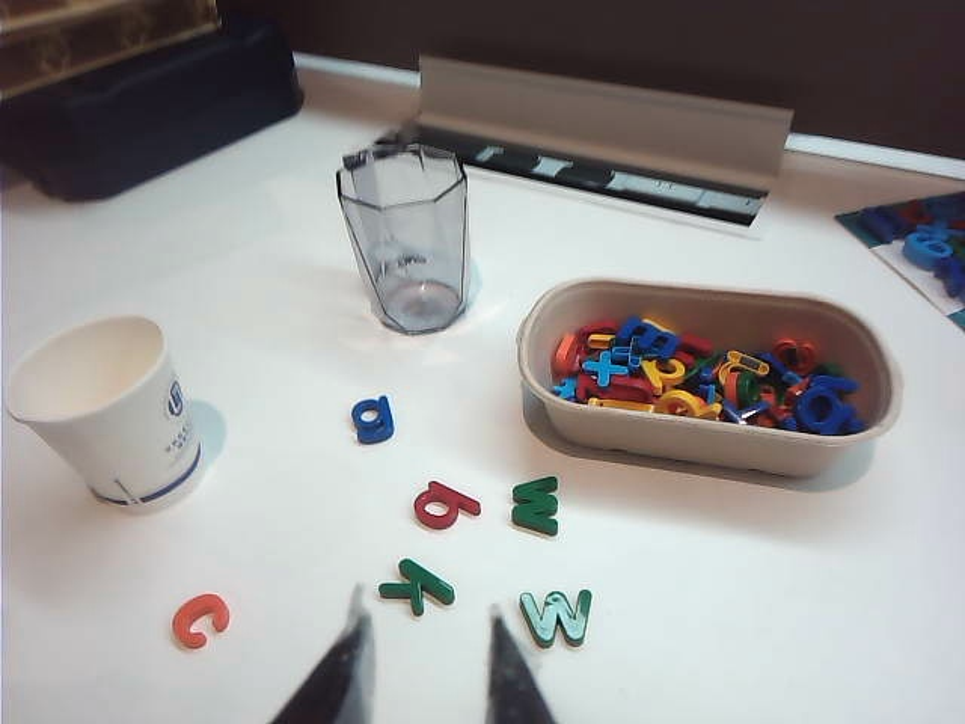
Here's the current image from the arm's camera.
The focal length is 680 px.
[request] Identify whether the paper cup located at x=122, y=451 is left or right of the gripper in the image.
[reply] Left.
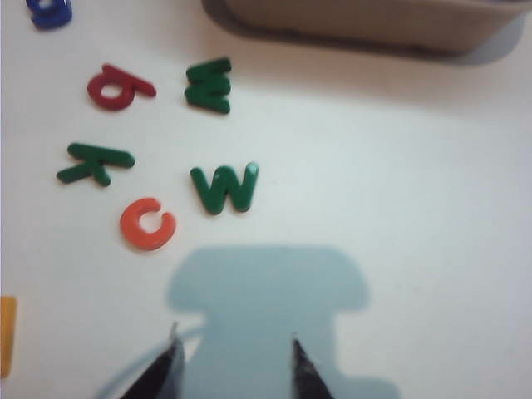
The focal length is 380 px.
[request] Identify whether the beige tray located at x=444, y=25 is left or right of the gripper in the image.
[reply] Right.
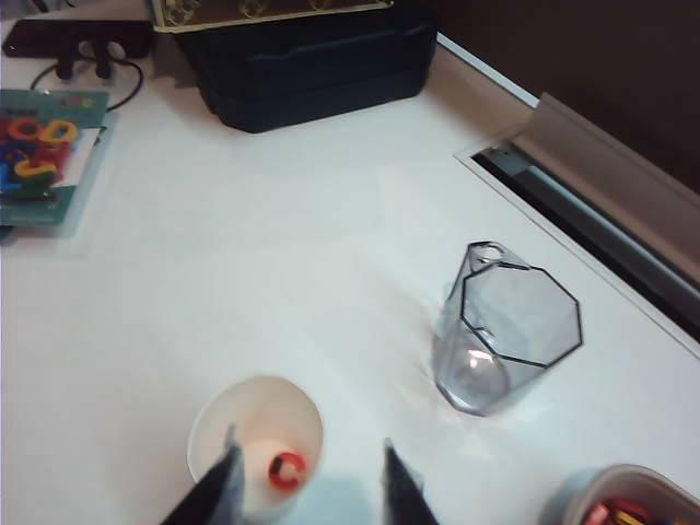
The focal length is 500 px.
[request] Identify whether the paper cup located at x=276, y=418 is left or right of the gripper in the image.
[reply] Left.
